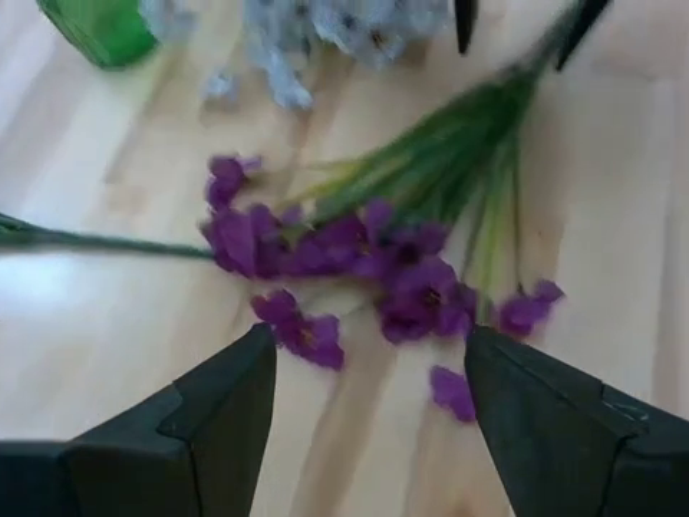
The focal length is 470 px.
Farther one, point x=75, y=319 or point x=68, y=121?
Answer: point x=68, y=121
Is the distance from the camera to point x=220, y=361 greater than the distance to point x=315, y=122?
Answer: no
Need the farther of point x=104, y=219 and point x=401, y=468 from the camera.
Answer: point x=104, y=219
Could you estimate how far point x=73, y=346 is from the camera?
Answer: 242 mm
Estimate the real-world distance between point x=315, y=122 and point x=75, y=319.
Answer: 174 mm
